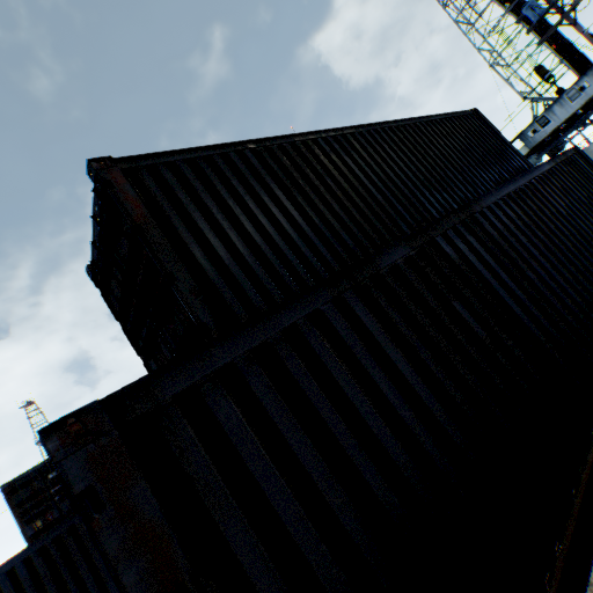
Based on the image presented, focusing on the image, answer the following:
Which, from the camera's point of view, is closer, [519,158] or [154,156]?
[154,156]

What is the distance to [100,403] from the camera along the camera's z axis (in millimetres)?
2001

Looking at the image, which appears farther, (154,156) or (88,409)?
(154,156)

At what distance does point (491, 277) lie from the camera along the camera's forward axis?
14.6 ft

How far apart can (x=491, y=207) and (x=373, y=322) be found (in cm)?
348

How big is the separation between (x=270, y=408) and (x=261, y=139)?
198 inches

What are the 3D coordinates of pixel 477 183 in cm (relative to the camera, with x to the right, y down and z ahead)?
(454, -283, 916)

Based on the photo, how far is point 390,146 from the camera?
8135 millimetres

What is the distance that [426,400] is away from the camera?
3.07 m

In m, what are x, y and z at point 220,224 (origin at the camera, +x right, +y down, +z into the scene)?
(-1.01, -0.96, 4.92)

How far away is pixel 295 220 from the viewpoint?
5.59 meters

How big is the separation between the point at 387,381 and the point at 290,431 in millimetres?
964

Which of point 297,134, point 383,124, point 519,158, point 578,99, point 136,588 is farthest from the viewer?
point 578,99

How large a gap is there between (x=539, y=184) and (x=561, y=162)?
2109 millimetres

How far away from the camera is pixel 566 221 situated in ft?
21.5

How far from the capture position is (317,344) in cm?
287

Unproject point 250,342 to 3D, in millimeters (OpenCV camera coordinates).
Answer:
(-322, 321, 2609)

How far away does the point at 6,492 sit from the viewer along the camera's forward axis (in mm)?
15289

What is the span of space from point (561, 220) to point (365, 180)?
11.5 feet

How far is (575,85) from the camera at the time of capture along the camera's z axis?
2898 centimetres

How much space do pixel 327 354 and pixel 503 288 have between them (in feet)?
9.37

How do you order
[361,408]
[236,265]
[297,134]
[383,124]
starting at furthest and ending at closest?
[383,124] → [297,134] → [236,265] → [361,408]
